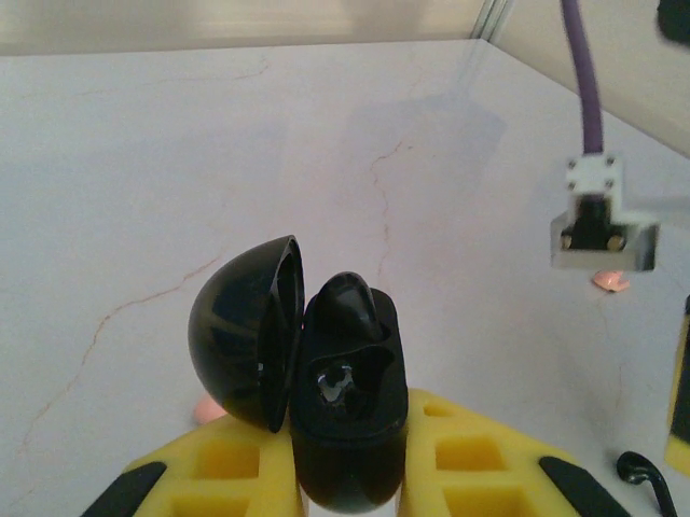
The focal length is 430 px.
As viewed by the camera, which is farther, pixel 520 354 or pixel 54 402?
pixel 520 354

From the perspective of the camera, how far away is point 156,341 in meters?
0.210

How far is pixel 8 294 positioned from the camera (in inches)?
8.21

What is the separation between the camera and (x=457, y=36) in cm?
75.8

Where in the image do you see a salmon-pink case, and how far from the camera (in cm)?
(205, 410), 18.1 cm

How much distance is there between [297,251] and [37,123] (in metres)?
0.311

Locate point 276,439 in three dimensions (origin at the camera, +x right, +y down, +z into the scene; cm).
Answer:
(-1.1, 3.0, 6.9)

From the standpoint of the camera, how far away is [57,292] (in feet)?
0.706

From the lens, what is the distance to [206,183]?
0.989ft

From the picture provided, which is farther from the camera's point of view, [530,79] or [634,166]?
[530,79]

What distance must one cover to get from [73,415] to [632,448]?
282mm

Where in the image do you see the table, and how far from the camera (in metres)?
[162,162], 0.307 metres

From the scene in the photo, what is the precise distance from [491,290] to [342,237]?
0.110 m

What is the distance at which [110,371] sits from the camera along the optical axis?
194 mm

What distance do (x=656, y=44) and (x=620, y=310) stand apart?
52.0cm

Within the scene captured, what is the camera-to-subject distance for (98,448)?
0.563ft

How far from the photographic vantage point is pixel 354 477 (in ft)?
0.218

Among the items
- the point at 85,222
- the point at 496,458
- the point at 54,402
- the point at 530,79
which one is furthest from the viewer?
the point at 530,79

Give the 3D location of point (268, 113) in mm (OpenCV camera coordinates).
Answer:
(-71, -133, 390)

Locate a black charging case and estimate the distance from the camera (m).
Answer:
(347, 355), 0.080 m
